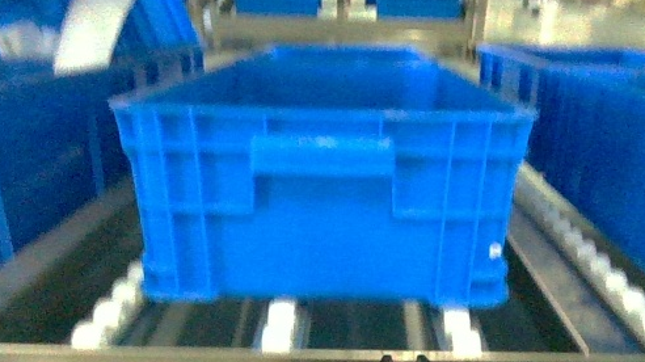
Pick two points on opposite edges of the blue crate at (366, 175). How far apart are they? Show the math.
Physical size ≈ 29.0 cm
Opposite edges: (132, 171), (512, 179)
Size in pixels = √((512 − 132)² + (179 − 171)²) = 380 px
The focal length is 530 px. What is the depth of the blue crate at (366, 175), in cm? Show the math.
Distance from the camera = focal length × physical size / size in pixels = 530 × 29.0 / 380 = 40.4 cm
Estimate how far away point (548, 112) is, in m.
0.78
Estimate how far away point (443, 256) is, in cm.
42.8
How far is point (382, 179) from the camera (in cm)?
39.9
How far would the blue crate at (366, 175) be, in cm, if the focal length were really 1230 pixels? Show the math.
Distance from the camera = focal length × physical size / size in pixels = 1230 × 29.0 / 380 = 93.9 cm
